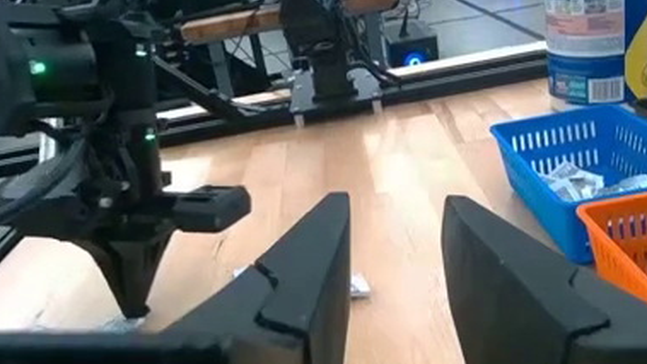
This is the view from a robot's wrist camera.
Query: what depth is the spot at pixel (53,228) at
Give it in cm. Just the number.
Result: 34.5
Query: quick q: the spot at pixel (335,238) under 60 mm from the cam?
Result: No
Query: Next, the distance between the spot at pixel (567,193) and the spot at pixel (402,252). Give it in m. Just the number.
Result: 0.143
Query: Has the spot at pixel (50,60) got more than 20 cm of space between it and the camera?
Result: Yes
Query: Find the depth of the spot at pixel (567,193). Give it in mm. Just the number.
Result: 443
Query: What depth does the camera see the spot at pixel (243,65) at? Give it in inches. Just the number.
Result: 67.3
